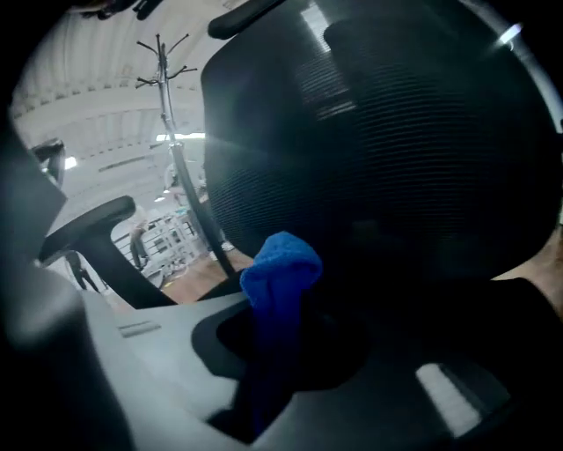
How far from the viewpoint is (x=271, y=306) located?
80 millimetres

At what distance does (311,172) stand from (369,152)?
53 millimetres

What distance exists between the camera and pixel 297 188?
13.1 cm

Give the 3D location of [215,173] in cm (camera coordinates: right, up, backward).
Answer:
(-10.4, 7.7, -18.7)

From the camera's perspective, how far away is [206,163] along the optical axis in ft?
0.630

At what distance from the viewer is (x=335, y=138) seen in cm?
9.8

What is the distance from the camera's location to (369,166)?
0.093 meters

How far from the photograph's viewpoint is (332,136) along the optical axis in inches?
3.89

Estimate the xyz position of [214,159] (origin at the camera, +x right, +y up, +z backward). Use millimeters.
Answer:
(-104, 97, -180)

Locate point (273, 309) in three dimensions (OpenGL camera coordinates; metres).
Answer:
(-0.006, -0.058, -0.080)

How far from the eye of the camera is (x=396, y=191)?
0.290 feet

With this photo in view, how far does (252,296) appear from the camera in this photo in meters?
0.078

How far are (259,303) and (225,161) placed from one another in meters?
0.178

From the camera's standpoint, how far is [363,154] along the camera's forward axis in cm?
9.2
